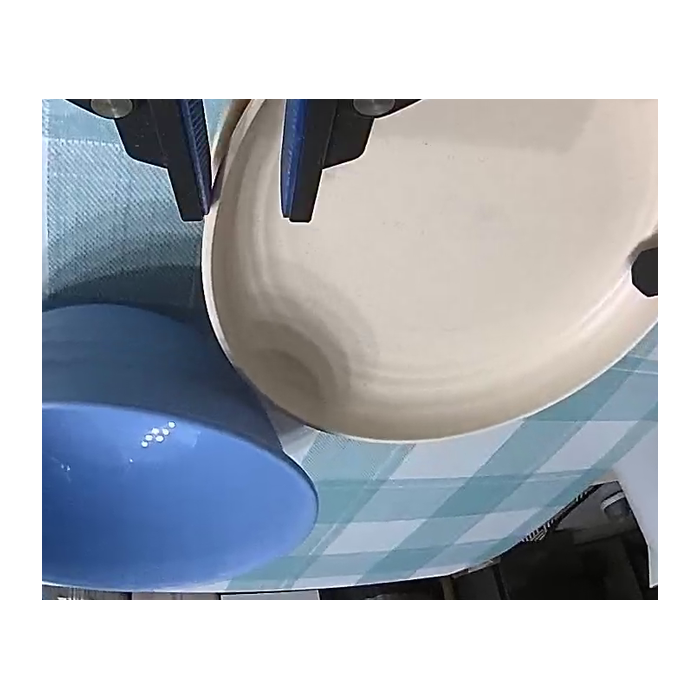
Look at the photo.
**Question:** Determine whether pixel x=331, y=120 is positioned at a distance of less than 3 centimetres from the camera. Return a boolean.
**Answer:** False

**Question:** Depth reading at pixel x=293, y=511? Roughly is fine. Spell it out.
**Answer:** Twenty-four centimetres.

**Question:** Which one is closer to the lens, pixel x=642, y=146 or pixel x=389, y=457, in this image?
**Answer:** Pixel x=642, y=146.

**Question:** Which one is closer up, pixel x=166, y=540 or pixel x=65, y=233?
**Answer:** Pixel x=65, y=233.

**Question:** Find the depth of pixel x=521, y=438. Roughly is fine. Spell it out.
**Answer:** Forty-four centimetres.

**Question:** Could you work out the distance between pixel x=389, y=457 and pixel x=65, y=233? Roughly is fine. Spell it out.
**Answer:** Twenty-eight centimetres.

